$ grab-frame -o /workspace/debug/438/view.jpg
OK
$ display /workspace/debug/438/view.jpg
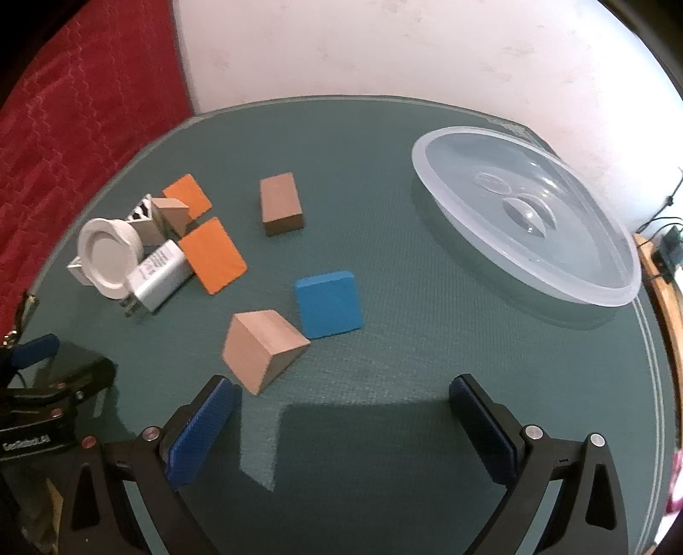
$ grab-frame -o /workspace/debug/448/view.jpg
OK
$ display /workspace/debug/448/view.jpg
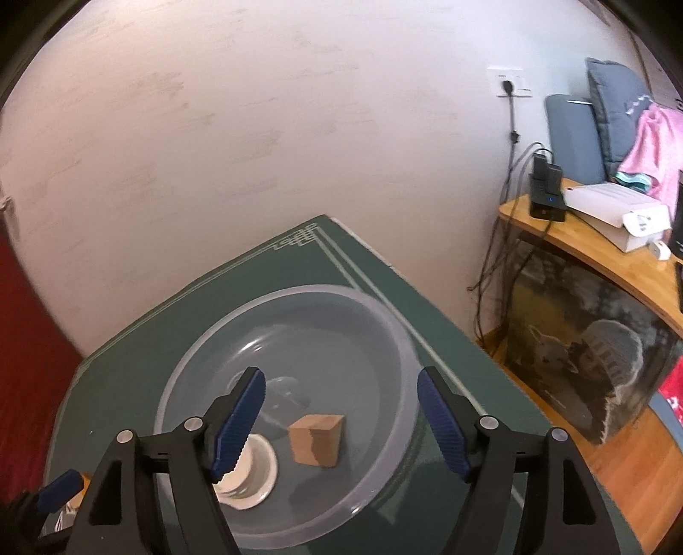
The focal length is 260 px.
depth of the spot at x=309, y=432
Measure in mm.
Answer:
I'd say 148 mm.
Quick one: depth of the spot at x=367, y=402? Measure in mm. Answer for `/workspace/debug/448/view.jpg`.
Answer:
I'd say 170 mm.
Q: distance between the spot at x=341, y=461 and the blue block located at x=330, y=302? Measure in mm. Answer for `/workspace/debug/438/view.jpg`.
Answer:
I'd say 73 mm.
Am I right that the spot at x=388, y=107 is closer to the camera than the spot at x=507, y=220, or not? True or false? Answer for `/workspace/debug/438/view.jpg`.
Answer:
false
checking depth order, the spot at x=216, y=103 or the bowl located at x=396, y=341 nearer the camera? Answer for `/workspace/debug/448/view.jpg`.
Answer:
The bowl located at x=396, y=341, by the look of it.
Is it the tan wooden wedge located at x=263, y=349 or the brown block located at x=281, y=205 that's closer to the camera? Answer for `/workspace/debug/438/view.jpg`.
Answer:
Going with the tan wooden wedge.
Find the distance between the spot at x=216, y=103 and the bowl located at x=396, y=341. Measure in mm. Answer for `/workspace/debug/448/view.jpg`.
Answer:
It comes to 481 mm.
